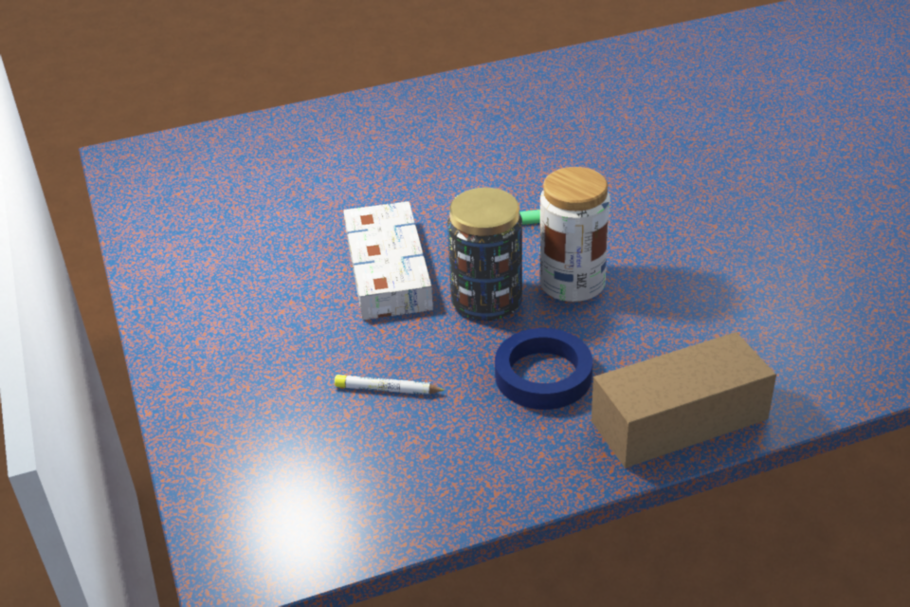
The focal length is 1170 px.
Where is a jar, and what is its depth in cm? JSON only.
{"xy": [573, 233], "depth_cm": 133.0}
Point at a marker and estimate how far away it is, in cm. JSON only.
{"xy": [386, 385], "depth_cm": 128.4}
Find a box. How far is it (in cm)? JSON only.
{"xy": [682, 398], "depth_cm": 117.3}
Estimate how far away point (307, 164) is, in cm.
166.2
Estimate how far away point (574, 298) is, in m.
1.390
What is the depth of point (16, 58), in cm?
358.3
